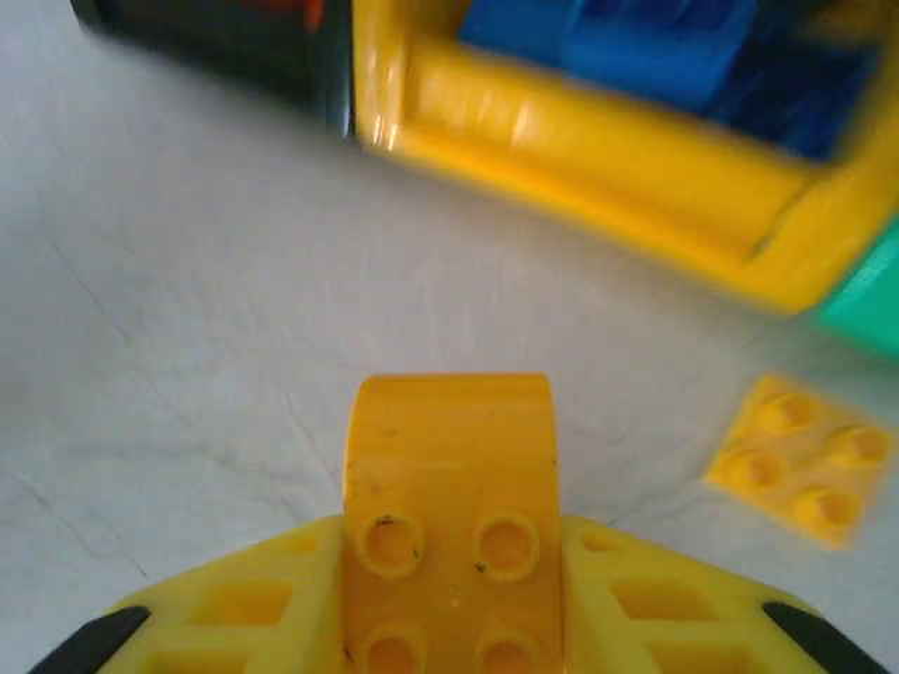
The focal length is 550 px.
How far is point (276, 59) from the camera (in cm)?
15.9
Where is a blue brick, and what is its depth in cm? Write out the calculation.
Pixel: (660, 49)
Endpoints: (563, 55), (735, 55)
Size in the image = 735 - 563 = 172 px
True size ≈ 3.3 cm
Distance = focal length * true size / size in the image = 550 * 3.3 / 172 = 10.6 cm
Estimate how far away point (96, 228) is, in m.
0.216
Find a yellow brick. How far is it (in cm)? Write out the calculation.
Pixel: (801, 457)
Endpoints: (775, 516), (835, 402)
Size in the image = sqrt((835 - 775)^2 + (516 - 402)^2) = 129 px
True size ≈ 3.3 cm
Distance = focal length * true size / size in the image = 550 * 3.3 / 129 = 14.1 cm
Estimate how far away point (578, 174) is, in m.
0.128
